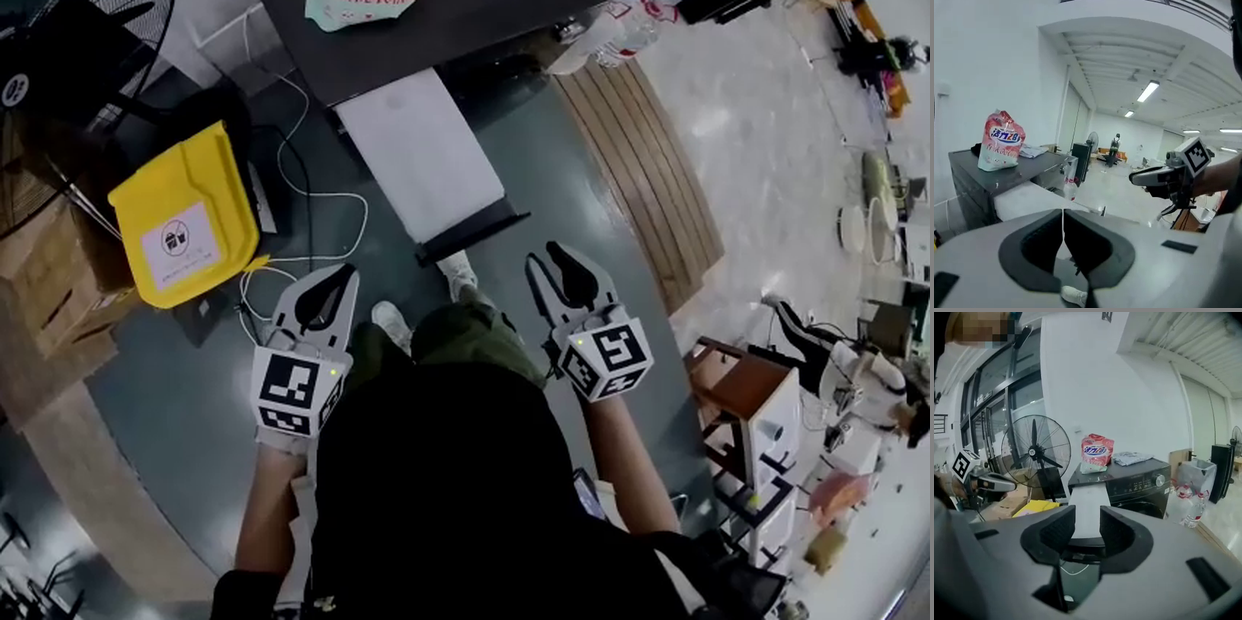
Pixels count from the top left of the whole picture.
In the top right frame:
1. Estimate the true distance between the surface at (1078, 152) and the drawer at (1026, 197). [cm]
approx 230.1 cm
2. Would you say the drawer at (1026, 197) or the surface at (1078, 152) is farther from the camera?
My answer is the surface at (1078, 152).
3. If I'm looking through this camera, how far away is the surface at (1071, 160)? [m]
About 2.014 m.
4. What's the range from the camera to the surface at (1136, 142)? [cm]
Depth: 576.7 cm.
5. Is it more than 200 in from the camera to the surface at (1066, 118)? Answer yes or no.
No.
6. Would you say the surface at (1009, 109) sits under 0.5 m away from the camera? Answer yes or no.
No.
